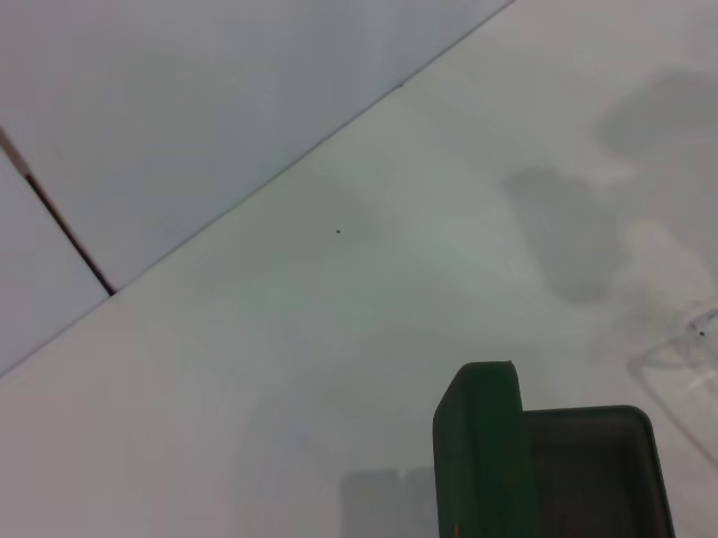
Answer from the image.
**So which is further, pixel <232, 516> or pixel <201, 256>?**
pixel <201, 256>

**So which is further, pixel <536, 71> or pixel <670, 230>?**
pixel <536, 71>

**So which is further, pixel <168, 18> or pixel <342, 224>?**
pixel <342, 224>

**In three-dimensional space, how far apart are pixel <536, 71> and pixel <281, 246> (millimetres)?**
234 mm

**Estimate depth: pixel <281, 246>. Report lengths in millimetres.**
431 mm

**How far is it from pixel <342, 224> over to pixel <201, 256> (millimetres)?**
92 mm

